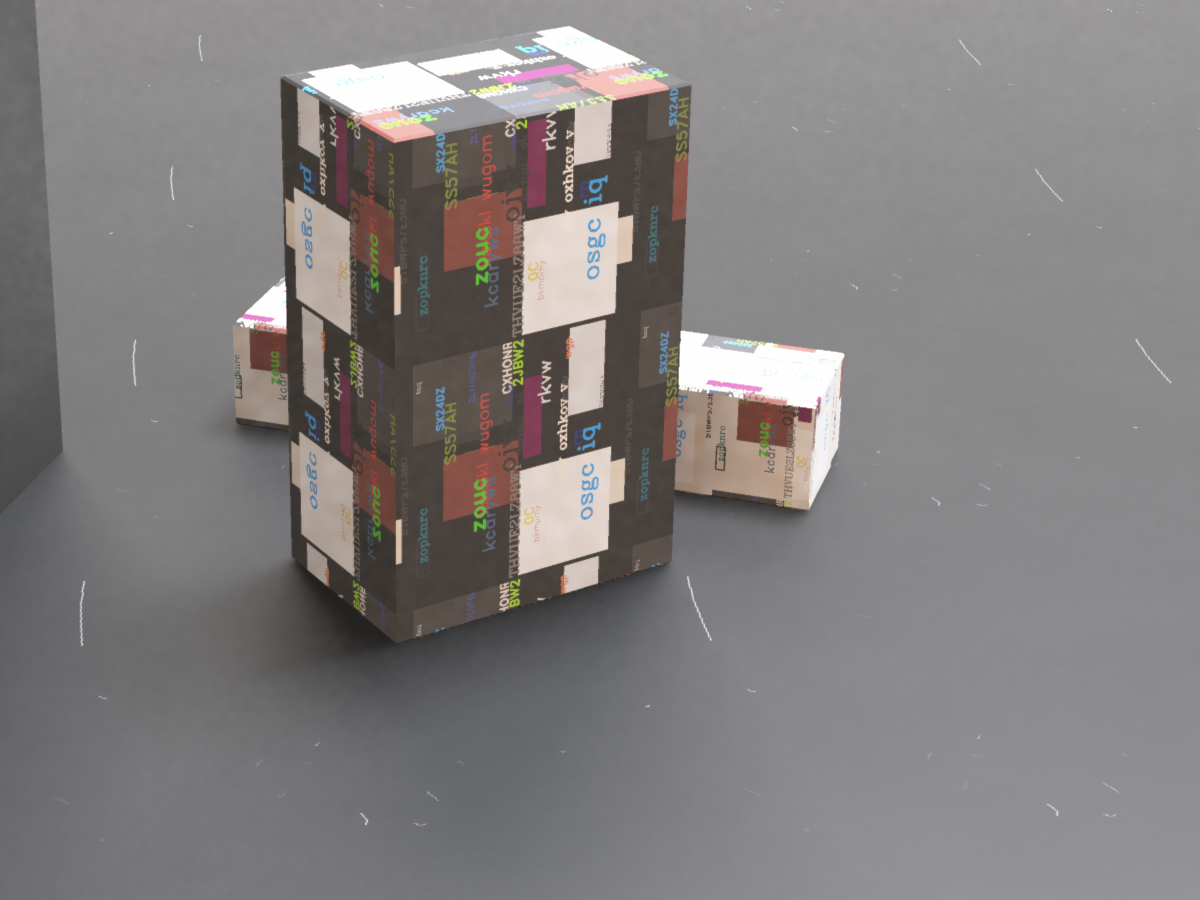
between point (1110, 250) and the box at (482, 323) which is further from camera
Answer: Point (1110, 250)
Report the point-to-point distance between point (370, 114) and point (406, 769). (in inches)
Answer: 7.3 inches
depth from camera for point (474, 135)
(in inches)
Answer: 31.3 inches
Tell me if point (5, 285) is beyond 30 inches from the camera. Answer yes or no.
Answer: Yes
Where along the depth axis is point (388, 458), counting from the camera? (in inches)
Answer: 32.5 inches
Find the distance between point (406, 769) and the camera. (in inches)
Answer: 31.0 inches
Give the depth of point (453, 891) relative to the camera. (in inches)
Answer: 28.9 inches
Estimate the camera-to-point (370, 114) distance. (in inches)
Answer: 31.5 inches
